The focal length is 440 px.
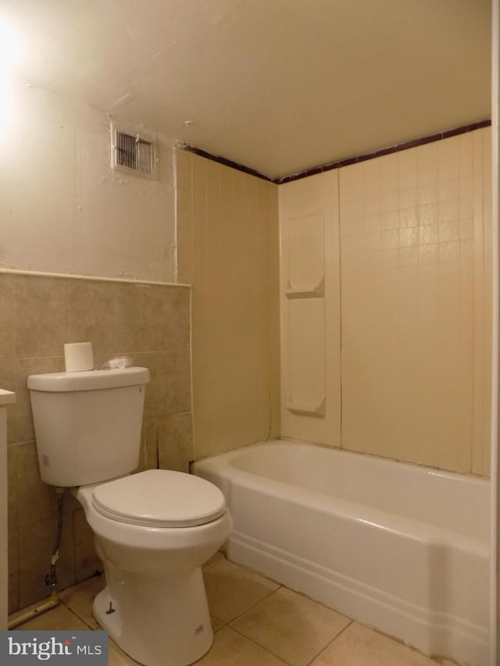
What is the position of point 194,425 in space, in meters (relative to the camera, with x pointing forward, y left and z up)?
(2.15, 0.27, -0.45)

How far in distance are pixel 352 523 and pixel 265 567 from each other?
0.49 metres

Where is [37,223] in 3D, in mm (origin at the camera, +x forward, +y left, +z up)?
(1625, 787, 406)

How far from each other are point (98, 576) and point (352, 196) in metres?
2.12

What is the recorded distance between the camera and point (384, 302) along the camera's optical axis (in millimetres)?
2180

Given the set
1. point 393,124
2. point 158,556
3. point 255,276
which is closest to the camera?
point 158,556

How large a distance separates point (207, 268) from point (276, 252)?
556 millimetres

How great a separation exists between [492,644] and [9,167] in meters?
1.96

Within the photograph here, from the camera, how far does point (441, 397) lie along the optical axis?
6.57 ft

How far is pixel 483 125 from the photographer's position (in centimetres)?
187

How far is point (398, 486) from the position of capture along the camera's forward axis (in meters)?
2.03

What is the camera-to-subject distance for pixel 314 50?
144cm

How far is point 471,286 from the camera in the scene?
1.91m

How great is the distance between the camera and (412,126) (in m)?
1.95

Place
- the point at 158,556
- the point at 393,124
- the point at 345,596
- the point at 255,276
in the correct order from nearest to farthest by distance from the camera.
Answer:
the point at 158,556
the point at 345,596
the point at 393,124
the point at 255,276

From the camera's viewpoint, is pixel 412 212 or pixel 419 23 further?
pixel 412 212

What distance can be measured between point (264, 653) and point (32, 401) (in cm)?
113

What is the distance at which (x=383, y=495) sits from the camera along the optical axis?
6.79 feet

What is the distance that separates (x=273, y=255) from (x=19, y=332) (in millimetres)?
1480

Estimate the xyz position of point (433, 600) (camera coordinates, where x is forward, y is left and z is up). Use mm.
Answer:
(1361, -570, -831)

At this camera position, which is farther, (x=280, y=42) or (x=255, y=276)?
(x=255, y=276)

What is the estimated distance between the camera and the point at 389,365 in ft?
7.12
